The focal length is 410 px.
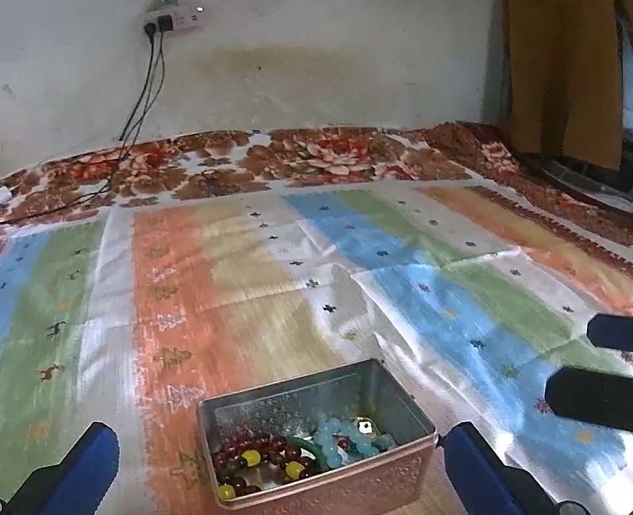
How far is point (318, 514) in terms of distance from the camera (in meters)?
0.208

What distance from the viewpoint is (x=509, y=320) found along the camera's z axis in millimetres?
474

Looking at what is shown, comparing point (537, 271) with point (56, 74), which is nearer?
point (537, 271)

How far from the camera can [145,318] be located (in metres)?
0.456

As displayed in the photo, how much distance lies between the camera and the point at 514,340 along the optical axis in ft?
1.433

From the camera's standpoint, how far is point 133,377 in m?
0.357

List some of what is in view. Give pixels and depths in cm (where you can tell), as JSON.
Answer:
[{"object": "striped cloth", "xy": [241, 290], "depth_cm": 51.6}, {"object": "pale blue bead bracelet", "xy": [341, 428]}, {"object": "open rose-gold metal tin", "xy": [326, 494], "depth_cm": 20.3}]

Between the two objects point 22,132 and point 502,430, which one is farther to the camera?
point 22,132

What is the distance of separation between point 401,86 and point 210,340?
1157mm

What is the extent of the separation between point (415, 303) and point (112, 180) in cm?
82.8

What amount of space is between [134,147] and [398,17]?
0.931 meters

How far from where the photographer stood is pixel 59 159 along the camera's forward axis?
995mm

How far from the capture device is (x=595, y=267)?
649 millimetres

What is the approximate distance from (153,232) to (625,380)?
28.13 inches

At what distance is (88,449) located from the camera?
0.268 feet

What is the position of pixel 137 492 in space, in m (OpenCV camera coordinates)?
(-0.131, 0.169, 0.238)

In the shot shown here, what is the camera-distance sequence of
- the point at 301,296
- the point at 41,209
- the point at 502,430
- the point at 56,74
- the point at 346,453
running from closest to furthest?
the point at 346,453, the point at 502,430, the point at 301,296, the point at 41,209, the point at 56,74

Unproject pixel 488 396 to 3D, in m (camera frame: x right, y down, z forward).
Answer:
(0.170, 0.128, 0.351)
